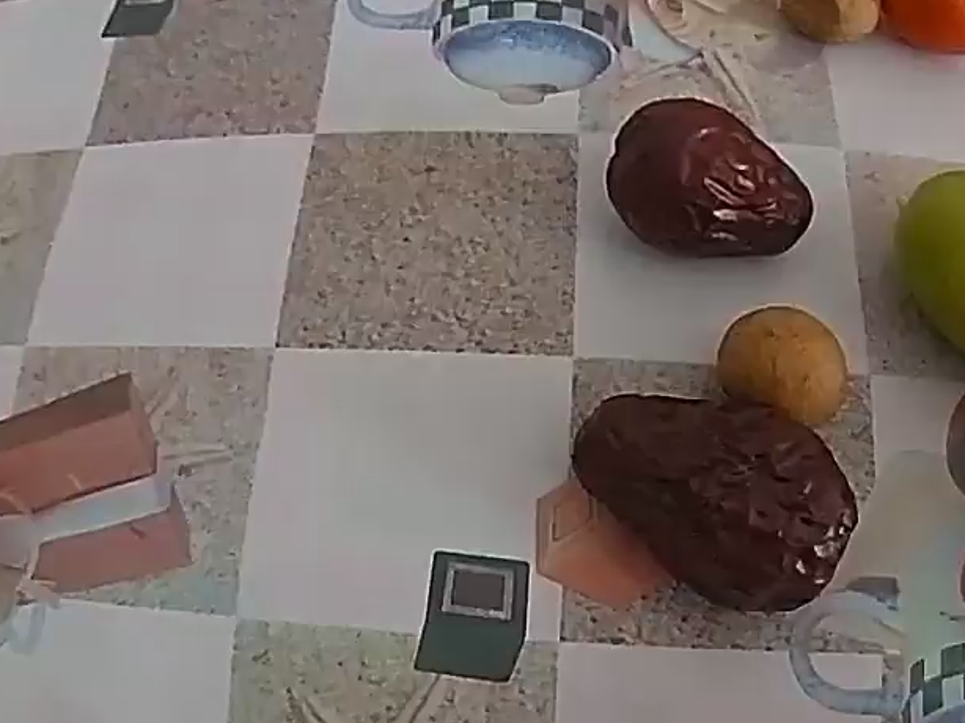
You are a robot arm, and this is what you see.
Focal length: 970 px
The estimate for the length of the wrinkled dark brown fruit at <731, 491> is 5.5 cm.
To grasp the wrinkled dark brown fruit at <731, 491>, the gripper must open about 3.4 cm.
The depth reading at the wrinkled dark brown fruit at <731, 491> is 16.5 cm.
